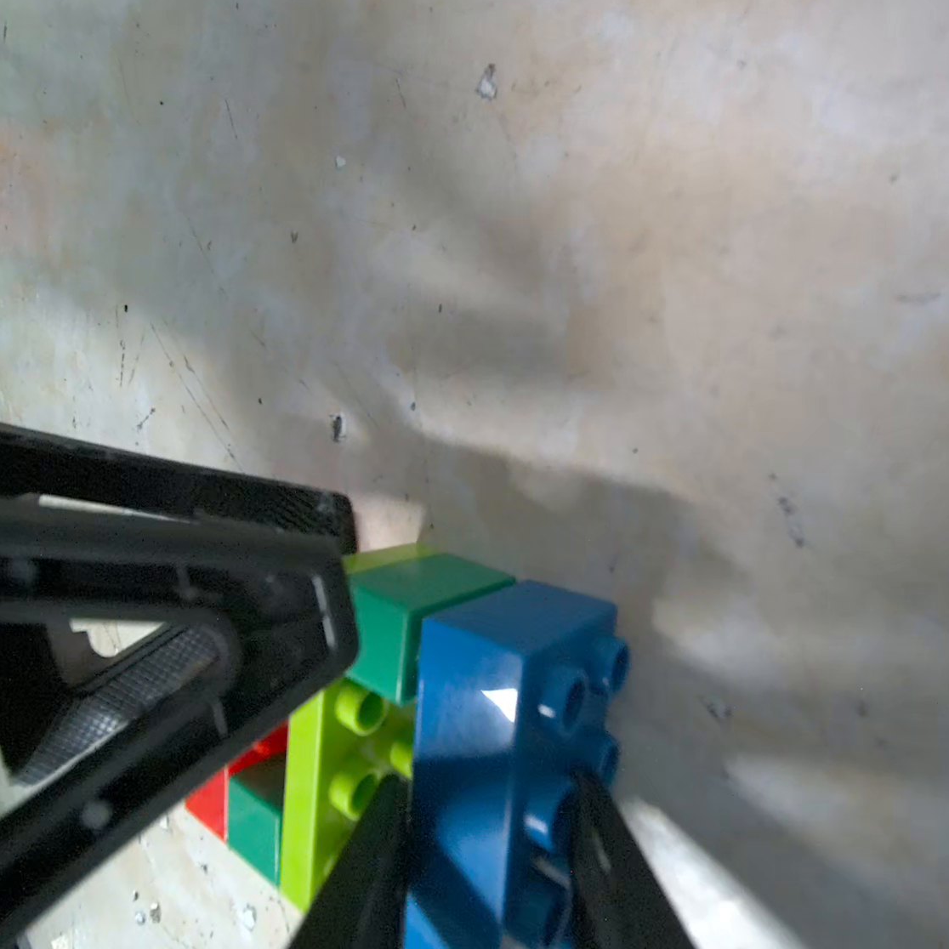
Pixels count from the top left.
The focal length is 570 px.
Input: To reach the blue brick at (525,657), how far do I go left or right, up or down, forward or back?
a: right 0.6 cm, up 3.3 cm and back 0.3 cm
b: right 0.6 cm, down 3.3 cm and back 0.3 cm
Output: a
